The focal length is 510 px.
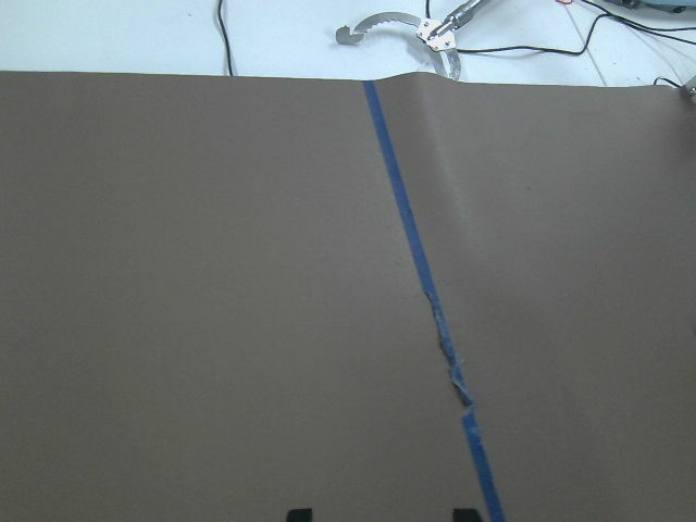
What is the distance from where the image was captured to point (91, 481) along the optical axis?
0.887 ft

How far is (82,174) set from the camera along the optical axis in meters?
0.340

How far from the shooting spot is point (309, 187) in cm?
38.1

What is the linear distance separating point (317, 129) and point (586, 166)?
0.826ft

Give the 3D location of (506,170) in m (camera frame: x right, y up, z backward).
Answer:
(0.137, 0.081, -0.438)

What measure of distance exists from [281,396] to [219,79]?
251mm

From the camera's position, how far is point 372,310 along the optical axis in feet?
1.156

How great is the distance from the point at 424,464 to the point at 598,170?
0.318 m

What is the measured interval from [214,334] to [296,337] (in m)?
0.052

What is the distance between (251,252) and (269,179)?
0.202 ft

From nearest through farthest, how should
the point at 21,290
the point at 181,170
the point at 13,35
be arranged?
the point at 21,290, the point at 181,170, the point at 13,35

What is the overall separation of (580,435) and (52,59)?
571 millimetres

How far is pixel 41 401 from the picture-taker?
28.0 centimetres

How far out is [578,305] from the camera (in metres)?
0.398

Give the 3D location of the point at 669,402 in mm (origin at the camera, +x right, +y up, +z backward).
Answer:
(243, -105, -382)

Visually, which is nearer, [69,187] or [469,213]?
[69,187]

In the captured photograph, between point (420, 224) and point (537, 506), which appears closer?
point (537, 506)

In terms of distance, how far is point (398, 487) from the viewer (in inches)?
12.15

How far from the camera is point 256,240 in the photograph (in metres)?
0.352

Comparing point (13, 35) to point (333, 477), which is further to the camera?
point (13, 35)

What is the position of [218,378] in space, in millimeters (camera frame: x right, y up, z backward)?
(-79, -70, -308)

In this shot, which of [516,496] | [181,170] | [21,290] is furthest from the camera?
[181,170]

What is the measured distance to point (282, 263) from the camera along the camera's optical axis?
350 mm
